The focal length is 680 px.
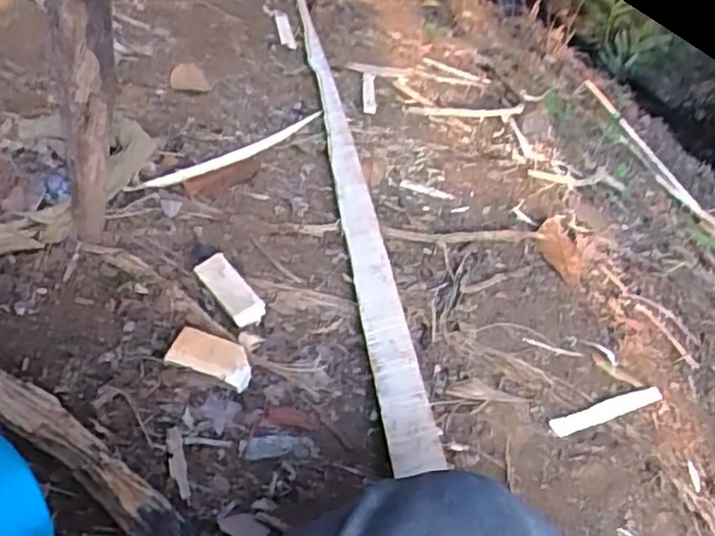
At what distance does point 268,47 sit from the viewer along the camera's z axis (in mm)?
1685

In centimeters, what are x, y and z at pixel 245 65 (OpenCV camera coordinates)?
(-24.3, -44.0, 146.8)

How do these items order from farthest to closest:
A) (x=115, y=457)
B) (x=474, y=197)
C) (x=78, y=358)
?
(x=474, y=197) → (x=78, y=358) → (x=115, y=457)

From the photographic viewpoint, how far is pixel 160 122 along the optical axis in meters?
1.178

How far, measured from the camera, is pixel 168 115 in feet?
3.882

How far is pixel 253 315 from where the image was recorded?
0.792 m

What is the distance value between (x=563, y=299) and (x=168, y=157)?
0.615 metres

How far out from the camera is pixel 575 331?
0.900m

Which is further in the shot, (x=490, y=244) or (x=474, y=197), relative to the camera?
(x=474, y=197)

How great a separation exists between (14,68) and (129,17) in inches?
18.26

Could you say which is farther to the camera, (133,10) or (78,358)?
(133,10)

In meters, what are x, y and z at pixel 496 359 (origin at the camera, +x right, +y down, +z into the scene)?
(0.169, 0.111, 0.826)

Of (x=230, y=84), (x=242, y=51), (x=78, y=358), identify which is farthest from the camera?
(x=242, y=51)

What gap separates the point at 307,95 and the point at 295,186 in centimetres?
41.7

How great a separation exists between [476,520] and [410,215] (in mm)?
709

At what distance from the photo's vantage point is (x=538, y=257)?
1.031m

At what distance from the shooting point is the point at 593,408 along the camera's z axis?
2.656 ft

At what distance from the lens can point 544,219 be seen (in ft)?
3.843

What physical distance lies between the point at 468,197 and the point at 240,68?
2.044 feet

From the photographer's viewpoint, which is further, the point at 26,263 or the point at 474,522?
the point at 26,263

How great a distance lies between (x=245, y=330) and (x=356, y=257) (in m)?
0.201

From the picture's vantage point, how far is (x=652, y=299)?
43.71 inches

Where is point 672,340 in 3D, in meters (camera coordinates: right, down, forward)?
(0.485, 0.112, 1.041)
